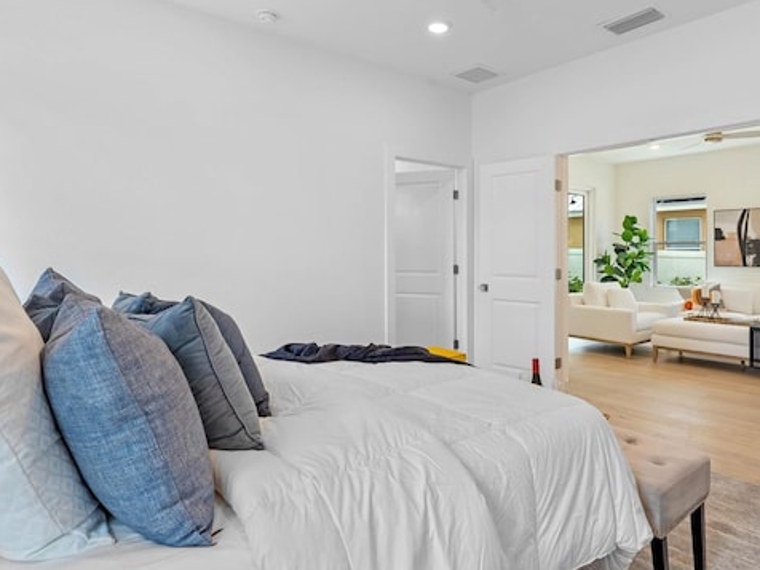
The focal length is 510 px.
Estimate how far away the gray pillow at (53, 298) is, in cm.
142.2
